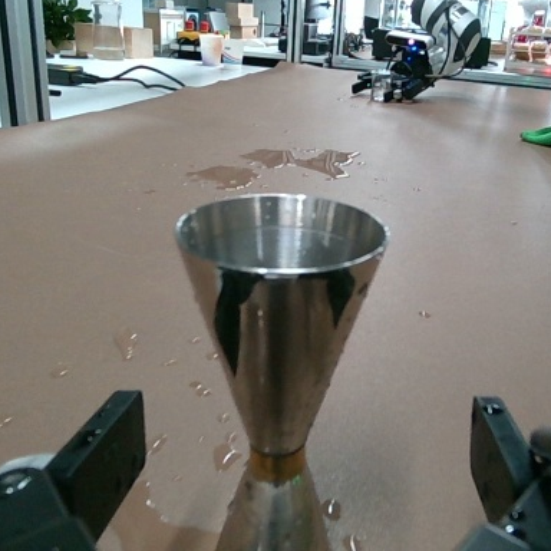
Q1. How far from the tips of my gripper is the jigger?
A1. Approximately 7.5cm

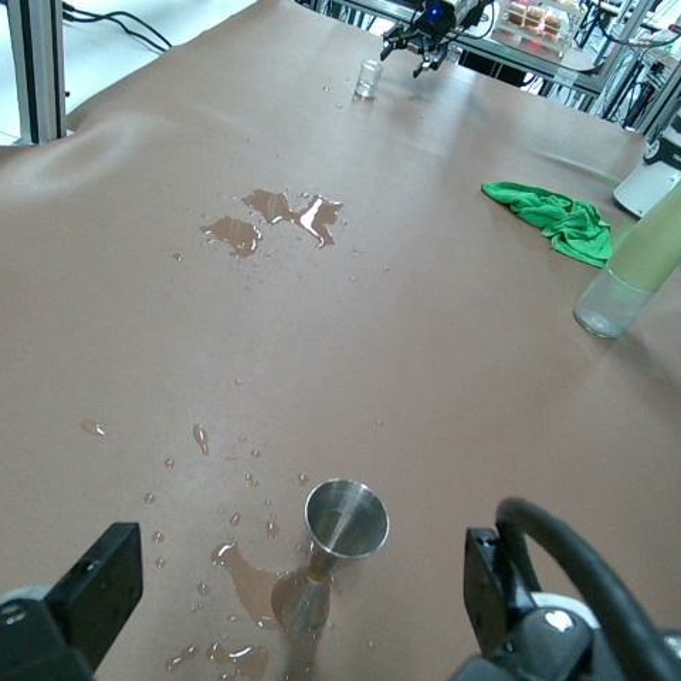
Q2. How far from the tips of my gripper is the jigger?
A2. Approximately 16.2cm

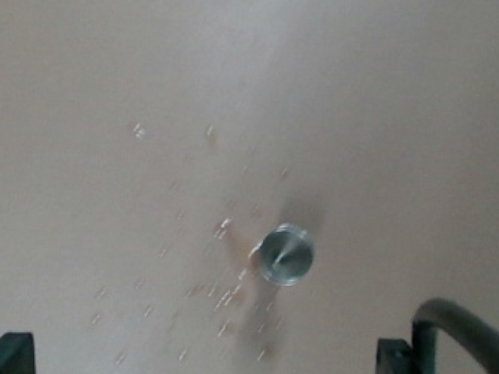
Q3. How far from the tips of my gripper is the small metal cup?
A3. Approximately 35.5cm

